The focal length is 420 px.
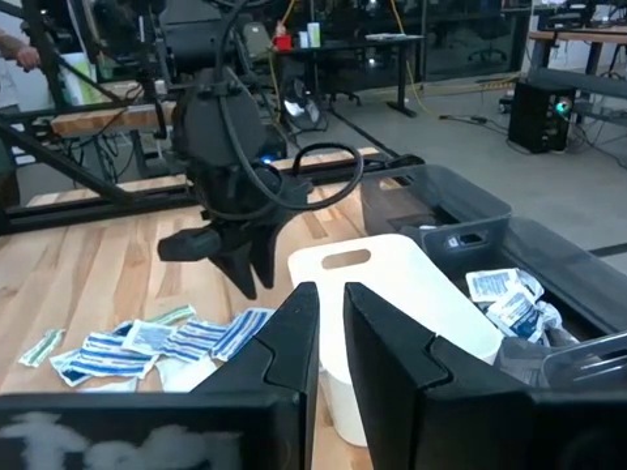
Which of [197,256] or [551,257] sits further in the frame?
[551,257]

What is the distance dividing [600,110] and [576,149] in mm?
319

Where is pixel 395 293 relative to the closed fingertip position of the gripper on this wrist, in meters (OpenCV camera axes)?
(0.074, 0.040, 0.317)

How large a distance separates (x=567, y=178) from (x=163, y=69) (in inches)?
125.17

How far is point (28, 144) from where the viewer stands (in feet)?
2.245

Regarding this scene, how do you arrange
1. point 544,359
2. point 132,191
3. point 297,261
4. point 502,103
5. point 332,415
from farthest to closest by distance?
point 502,103
point 132,191
point 297,261
point 332,415
point 544,359

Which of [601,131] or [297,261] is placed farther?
[601,131]

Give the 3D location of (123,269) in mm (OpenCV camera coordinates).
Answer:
(-272, 49, 597)

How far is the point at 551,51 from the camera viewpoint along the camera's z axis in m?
3.667

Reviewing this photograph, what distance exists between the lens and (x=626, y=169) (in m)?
3.009

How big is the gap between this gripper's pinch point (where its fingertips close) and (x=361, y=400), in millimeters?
25

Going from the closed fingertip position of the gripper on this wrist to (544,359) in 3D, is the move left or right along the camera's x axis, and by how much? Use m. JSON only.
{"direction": "right", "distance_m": 0.155}

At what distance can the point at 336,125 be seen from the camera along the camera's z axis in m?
4.263

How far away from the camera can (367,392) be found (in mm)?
87

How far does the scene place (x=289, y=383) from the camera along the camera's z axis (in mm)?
60

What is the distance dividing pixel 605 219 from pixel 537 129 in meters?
1.169

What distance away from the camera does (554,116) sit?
10.549 ft

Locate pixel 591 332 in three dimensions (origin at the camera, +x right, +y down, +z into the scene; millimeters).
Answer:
(270, 95, 419)

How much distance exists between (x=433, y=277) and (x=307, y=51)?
4042mm

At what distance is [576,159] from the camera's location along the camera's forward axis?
321.8 centimetres

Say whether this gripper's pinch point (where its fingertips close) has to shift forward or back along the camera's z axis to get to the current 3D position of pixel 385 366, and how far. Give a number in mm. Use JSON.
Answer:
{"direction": "back", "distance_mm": 35}

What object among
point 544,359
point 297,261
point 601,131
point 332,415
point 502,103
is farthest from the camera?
point 502,103

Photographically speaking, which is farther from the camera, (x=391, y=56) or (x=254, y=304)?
(x=391, y=56)

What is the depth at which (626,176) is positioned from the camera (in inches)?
113.98

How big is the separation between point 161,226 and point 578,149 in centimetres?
364.6

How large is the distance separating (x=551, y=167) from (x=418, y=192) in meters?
2.912

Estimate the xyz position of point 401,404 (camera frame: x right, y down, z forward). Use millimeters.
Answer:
(14, 27, 67)
